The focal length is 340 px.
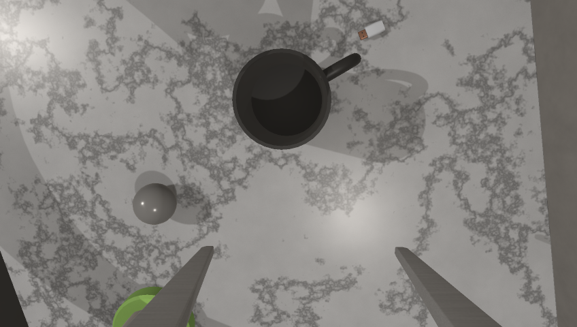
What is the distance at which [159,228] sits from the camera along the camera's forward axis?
1.257 feet

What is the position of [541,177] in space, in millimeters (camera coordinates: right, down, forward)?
(262, 14, 355)

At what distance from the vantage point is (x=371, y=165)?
360 millimetres

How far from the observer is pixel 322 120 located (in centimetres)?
26.9

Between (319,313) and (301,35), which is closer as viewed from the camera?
(301,35)

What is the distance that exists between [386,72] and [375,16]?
5.5 centimetres

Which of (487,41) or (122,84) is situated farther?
(122,84)

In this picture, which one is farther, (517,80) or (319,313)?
(319,313)

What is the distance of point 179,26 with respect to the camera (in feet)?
1.126

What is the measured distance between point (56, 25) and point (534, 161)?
0.509 metres

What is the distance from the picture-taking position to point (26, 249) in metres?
0.395

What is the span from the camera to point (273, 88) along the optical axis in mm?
346

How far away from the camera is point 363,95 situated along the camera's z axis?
0.348m

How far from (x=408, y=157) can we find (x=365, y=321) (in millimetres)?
195

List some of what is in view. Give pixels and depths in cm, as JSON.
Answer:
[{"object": "plug", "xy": [371, 30], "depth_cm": 32.9}, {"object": "mug", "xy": [285, 97], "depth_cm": 34.7}, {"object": "ball", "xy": [154, 204], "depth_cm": 33.5}]

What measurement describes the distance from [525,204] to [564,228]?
21.51 inches

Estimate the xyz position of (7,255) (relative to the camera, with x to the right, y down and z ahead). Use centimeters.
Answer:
(-32.7, 10.7, 39.7)

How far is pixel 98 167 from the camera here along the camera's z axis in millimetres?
373
